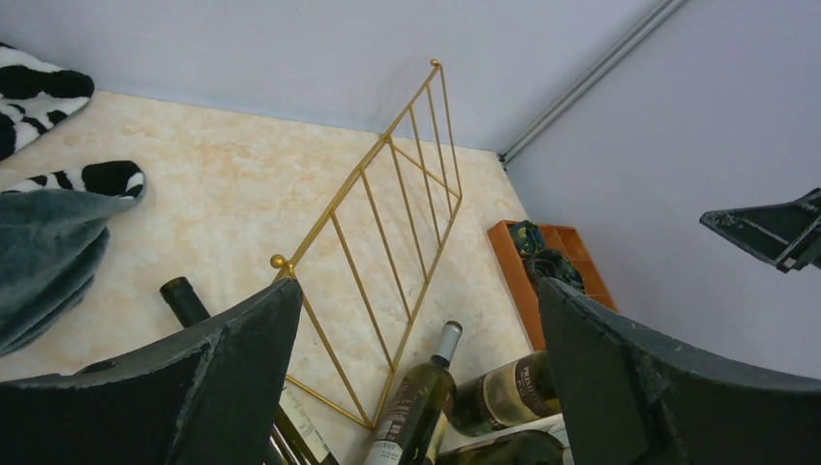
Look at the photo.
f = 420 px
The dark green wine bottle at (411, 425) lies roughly 38.8 cm from the fingertips.
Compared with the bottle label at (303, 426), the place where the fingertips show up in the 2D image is higher.
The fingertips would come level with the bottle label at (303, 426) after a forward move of 3.7 cm.
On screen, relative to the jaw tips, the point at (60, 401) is lower.
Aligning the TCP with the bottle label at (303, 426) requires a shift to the left.
